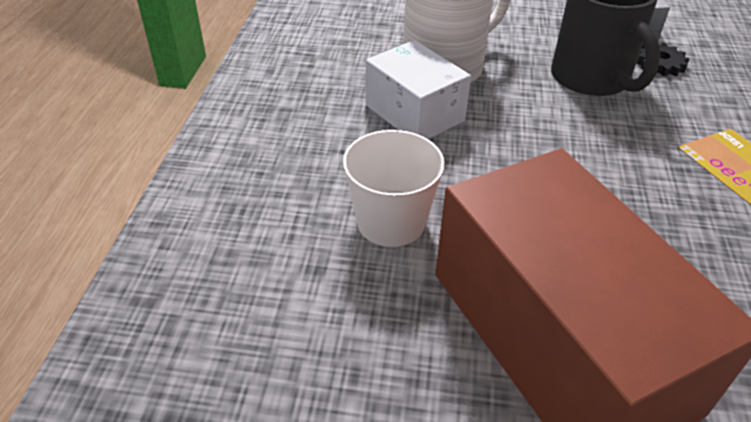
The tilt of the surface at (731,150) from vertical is 90°.
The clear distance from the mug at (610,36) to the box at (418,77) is 10.1cm.
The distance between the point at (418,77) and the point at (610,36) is 15.4cm.
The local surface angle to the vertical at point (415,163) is 9°.
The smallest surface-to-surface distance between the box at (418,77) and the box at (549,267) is 11.5cm.
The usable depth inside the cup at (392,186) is 4.5cm.
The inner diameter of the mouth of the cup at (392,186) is 5.8cm.
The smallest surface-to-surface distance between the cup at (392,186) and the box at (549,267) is 2.2cm.
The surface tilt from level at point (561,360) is 90°.
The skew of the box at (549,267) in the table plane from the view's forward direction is 27°.
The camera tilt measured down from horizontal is 44°.
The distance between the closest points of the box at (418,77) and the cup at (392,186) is 5.4cm.
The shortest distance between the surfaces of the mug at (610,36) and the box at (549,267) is 15.8cm.
